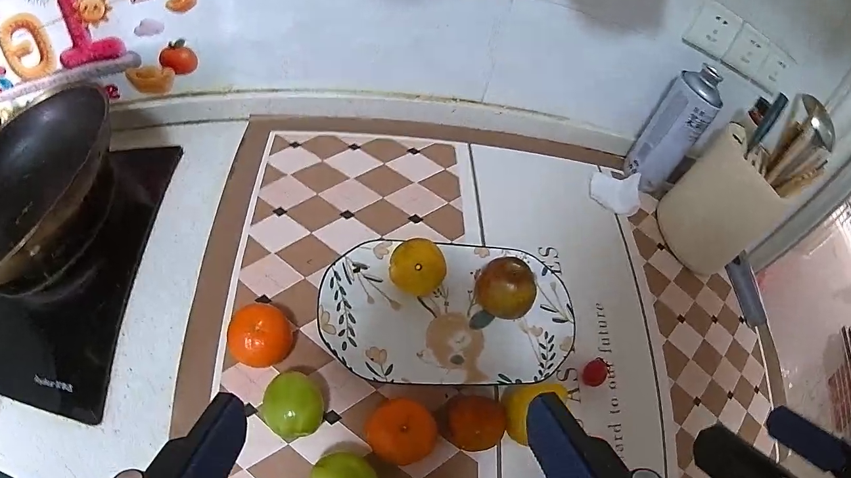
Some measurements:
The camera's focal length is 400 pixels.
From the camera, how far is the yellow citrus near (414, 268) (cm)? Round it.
39
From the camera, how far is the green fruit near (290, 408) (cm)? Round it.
33
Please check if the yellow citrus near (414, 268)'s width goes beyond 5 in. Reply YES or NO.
NO
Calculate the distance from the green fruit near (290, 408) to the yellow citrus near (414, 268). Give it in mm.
174
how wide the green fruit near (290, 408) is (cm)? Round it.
6
